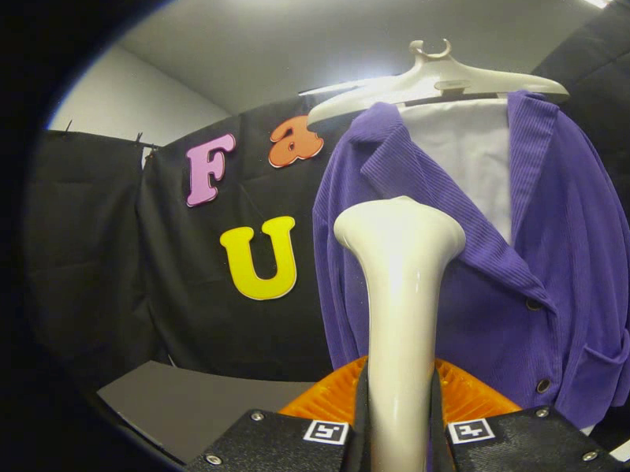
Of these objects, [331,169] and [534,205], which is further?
[331,169]

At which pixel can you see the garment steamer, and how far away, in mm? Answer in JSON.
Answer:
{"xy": [399, 283], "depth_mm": 117}

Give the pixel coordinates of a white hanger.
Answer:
[437,79]

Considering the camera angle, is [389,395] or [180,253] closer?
[389,395]

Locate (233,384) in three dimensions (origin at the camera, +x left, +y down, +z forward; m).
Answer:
(0.184, 0.313, 0.404)

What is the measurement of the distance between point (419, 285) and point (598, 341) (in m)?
0.268

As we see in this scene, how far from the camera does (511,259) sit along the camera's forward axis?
0.163m

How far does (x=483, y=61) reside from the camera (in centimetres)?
152.2

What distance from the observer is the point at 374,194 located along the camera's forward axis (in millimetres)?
233

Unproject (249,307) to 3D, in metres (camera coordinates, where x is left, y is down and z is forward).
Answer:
(0.259, 0.296, 0.919)

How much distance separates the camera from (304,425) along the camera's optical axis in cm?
6.4

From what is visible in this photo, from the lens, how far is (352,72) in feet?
6.855

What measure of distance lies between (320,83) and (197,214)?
2.171 metres

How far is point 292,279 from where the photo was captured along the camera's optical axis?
88.7cm

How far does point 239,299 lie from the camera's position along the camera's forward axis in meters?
0.929

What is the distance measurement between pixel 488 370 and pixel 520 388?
0.049 m

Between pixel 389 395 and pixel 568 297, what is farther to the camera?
pixel 568 297

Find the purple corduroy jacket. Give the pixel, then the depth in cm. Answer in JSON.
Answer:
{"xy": [563, 269], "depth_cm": 16.3}

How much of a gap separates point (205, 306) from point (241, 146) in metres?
0.736

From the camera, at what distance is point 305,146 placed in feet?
3.055
